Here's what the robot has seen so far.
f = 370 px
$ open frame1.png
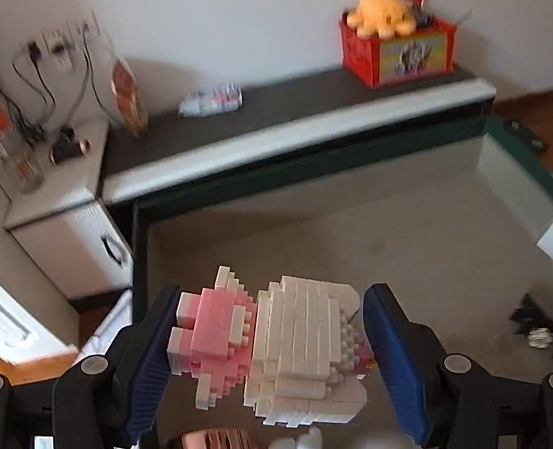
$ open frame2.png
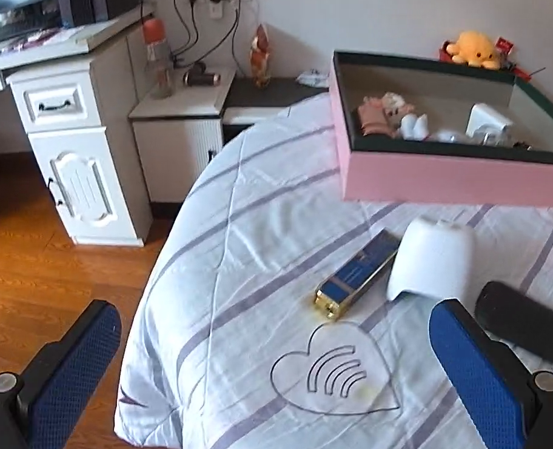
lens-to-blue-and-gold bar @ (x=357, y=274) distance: 23.0 cm
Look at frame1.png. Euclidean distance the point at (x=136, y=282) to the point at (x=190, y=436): 9.4 cm
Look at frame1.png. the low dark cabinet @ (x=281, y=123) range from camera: 96.5 cm
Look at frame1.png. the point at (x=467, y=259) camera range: 23.9 cm
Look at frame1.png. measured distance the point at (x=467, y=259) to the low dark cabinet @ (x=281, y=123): 79.4 cm
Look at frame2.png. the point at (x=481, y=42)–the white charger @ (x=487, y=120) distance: 100.4 cm
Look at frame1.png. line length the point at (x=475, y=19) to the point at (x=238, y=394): 157.1 cm
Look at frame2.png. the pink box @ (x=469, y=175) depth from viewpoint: 28.4 cm
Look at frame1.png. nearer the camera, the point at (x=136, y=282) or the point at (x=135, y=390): The point at (x=135, y=390)
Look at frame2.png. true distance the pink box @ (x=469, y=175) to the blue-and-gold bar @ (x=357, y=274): 14.4 cm
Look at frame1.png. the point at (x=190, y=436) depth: 14.7 cm
